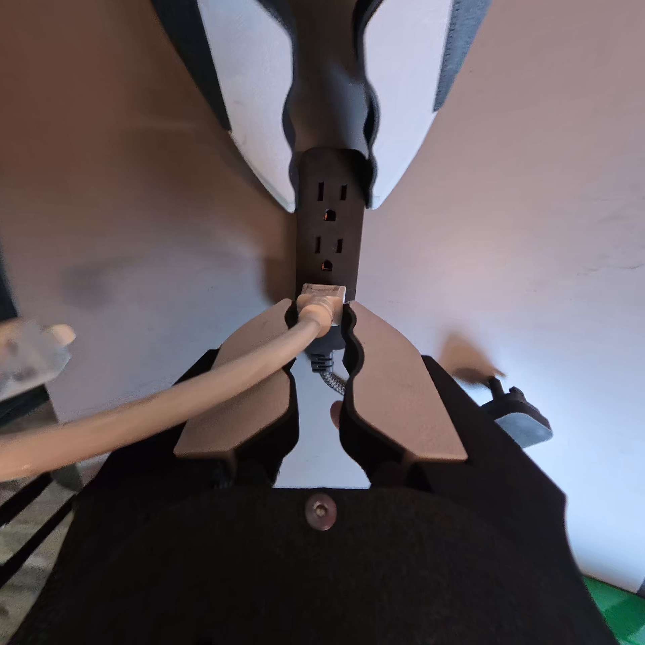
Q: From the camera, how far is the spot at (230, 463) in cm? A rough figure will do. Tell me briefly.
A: Roughly 6cm.
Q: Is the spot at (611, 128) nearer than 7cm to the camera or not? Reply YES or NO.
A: NO
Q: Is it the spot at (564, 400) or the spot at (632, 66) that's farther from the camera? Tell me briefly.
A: I think the spot at (564, 400).
